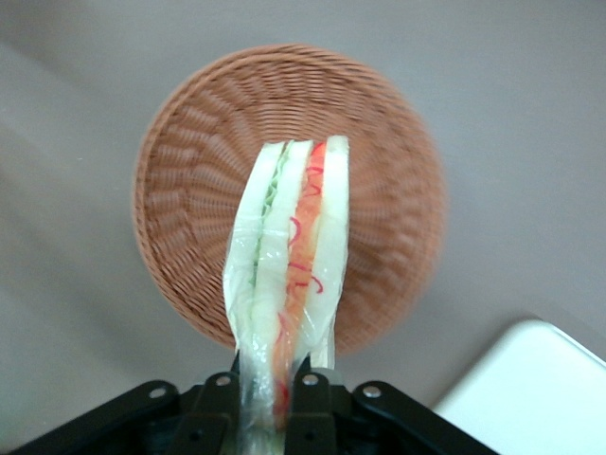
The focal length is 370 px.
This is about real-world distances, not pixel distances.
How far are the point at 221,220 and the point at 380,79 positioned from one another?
0.210m

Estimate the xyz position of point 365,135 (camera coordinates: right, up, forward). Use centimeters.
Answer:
(5.8, 9.5, 35.8)

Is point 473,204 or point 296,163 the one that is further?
point 473,204

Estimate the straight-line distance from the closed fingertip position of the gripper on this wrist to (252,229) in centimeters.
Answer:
5.5

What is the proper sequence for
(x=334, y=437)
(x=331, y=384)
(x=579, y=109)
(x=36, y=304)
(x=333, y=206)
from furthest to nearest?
(x=36, y=304) → (x=579, y=109) → (x=333, y=206) → (x=331, y=384) → (x=334, y=437)

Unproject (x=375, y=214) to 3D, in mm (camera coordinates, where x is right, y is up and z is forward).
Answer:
(70, 18, 369)

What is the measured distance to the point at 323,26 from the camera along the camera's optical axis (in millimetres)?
358

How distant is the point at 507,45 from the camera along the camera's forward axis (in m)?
0.339

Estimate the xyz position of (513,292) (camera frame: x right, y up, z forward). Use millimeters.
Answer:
(215, -62, 376)

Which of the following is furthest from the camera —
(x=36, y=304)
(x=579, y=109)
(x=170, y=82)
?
(x=36, y=304)

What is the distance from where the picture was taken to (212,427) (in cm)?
8.8

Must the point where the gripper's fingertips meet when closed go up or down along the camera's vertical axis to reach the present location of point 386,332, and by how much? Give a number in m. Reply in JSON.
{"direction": "down", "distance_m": 0.057}

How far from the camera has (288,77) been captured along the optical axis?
1.108 ft

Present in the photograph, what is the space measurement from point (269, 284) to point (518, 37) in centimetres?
35.0

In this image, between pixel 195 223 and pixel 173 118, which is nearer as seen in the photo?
pixel 173 118

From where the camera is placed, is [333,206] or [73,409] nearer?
[333,206]

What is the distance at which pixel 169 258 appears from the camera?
381 mm

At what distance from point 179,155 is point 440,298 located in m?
0.309

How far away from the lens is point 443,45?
0.346 metres

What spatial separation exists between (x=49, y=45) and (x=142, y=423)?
1.502 ft

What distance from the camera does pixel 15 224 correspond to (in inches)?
17.38

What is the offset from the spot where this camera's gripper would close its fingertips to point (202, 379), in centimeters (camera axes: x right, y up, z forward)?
(-11.3, -12.6, 28.0)

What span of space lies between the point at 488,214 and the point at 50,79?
0.491 metres

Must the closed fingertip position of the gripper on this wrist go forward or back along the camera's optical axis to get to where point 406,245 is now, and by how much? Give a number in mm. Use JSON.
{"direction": "forward", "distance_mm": 186}

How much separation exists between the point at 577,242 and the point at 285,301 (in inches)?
13.95

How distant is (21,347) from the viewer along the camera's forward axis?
1.544ft

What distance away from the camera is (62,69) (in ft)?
1.315
